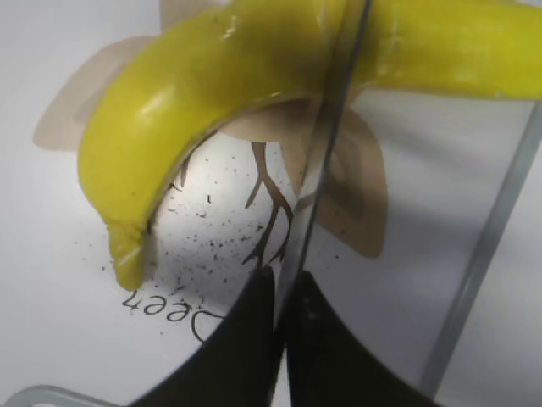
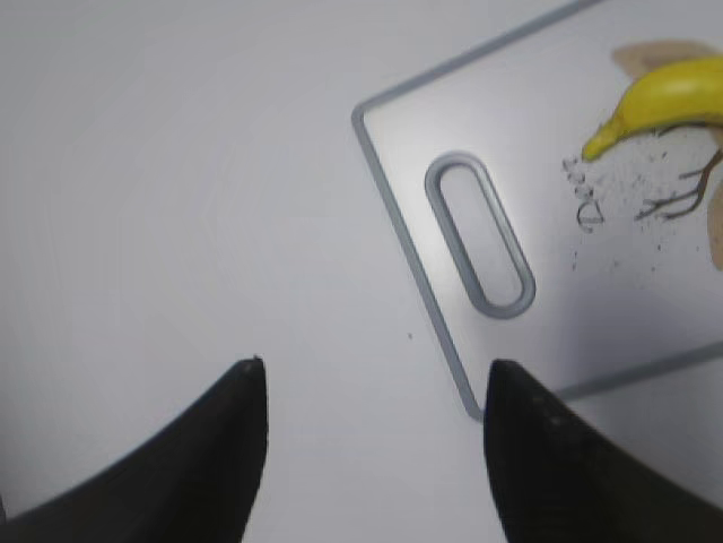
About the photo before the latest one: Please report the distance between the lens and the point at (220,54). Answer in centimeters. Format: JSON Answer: {"answer_cm": 11.9}
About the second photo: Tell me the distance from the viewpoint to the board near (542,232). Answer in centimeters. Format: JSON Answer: {"answer_cm": 33.5}
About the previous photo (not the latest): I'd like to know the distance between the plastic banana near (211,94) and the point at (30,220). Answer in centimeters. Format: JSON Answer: {"answer_cm": 8.7}
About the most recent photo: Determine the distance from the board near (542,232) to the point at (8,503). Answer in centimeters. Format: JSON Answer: {"answer_cm": 46.3}
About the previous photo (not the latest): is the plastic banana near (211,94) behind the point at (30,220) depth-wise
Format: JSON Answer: {"answer": false}
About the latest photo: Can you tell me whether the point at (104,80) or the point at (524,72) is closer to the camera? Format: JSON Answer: {"answer": "point at (524,72)"}
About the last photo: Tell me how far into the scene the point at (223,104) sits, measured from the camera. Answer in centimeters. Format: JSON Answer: {"answer_cm": 39.9}
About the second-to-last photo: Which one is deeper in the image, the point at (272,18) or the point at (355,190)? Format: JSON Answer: {"answer": "point at (355,190)"}
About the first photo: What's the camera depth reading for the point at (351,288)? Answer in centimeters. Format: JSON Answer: {"answer_cm": 16.7}
